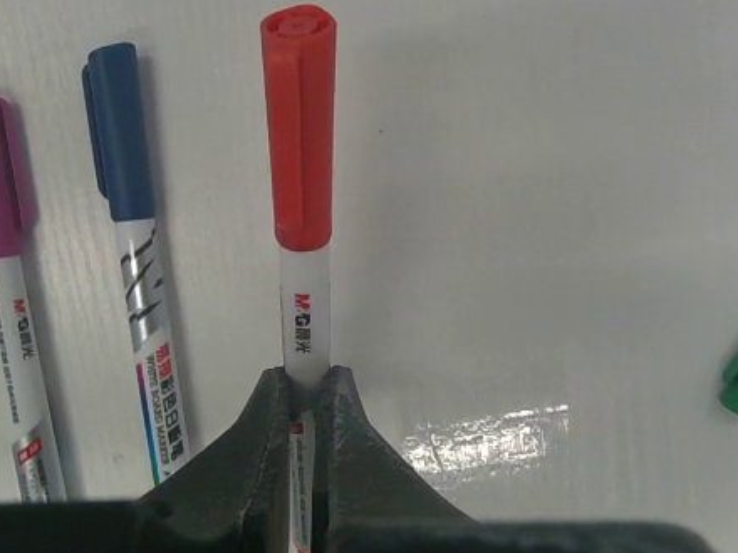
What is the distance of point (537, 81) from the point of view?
6.70 inches

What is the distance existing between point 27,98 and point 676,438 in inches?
7.77

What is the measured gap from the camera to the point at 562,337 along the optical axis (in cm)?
18.1

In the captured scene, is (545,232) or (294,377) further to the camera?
(545,232)

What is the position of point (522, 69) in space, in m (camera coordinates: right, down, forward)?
(0.040, -0.054, 0.169)

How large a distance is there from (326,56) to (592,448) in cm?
13.8

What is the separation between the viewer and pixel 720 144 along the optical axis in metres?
0.178

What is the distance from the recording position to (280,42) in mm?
98

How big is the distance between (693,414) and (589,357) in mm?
36

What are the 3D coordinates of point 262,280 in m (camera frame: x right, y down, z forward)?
(-0.028, 0.001, 0.169)

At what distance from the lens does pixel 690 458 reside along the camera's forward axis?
190 millimetres

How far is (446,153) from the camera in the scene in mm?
170

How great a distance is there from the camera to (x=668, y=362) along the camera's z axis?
185 mm

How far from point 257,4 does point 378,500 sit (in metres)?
0.128

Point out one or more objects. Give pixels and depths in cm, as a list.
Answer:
- blue-capped pen (123, 134): 15.2 cm
- red-capped pen (301, 134): 10.7 cm

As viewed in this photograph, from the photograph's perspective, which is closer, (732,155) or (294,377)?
(294,377)

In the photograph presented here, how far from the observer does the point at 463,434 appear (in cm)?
18.2

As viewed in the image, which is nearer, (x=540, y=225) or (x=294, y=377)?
(x=294, y=377)
